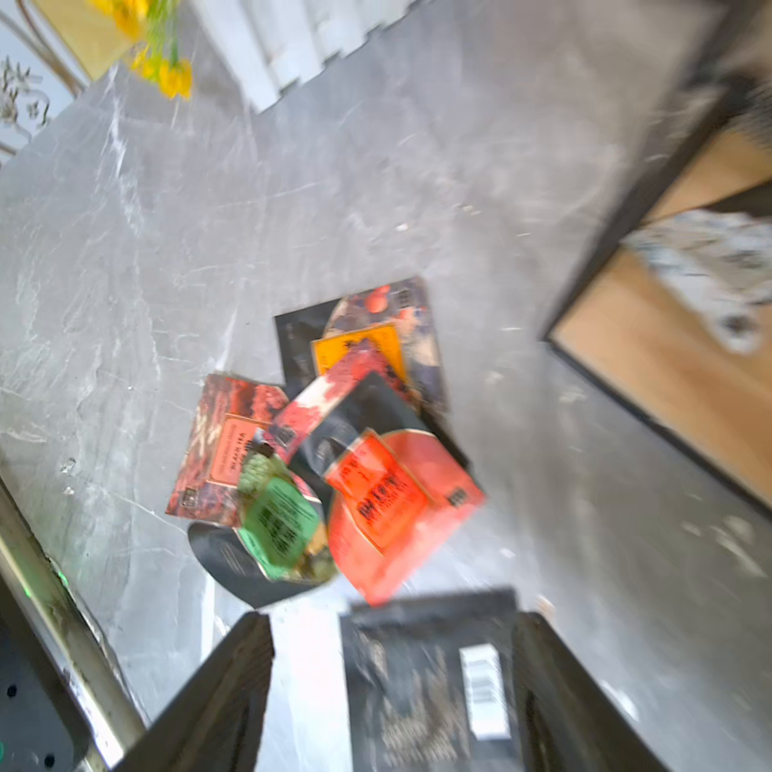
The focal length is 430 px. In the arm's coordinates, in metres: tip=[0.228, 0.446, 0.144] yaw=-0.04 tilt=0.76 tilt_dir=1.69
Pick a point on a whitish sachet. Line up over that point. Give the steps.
Whitish sachet: pixel (716, 260)
Where the gripper would land: (424, 571)
Error right in the image ≈ 0.153 m
Error up in the image ≈ 0.144 m
Image right, in the arm's axes = (cos(yaw), sin(yaw)) = (cos(-0.04), sin(-0.04)) = (0.999, -0.040)
Image up, in the arm's axes = (-sin(yaw), cos(yaw)) = (0.040, 0.999)
Move = error right × image right + error up × image up = 0.153 × (0.999, -0.040) + 0.144 × (0.040, 0.999) = (0.159, 0.138) m
Goal = tip + move = (0.228, 0.446) + (0.159, 0.138) = (0.387, 0.584) m
Length of the move = √(0.159² + 0.138²) = 0.211 m
Lined up to begin with (within 0.02 m)? 0.211 ≥ 0.02, so no
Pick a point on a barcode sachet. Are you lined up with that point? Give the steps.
Barcode sachet: pixel (428, 682)
Where the gripper would land: (424, 571)
Error right in the image ≈ 0.001 m
Error up in the image ≈ -0.047 m
Image right, in the arm's axes = (cos(yaw), sin(yaw)) = (cos(-0.04), sin(-0.04)) = (0.999, -0.040)
Image up, in the arm's axes = (-sin(yaw), cos(yaw)) = (0.040, 0.999)
Move = error right × image right + error up × image up = 0.001 × (0.999, -0.040) + (-0.047) × (0.040, 0.999) = (-0.001, -0.047) m
Goal = tip + move = (0.228, 0.446) + (-0.001, -0.047) = (0.227, 0.399) m
Length of the move = √((-0.001)² + (-0.047)²) = 0.047 m
Lined up (within 0.02 m)? 0.047 ≥ 0.02, so no
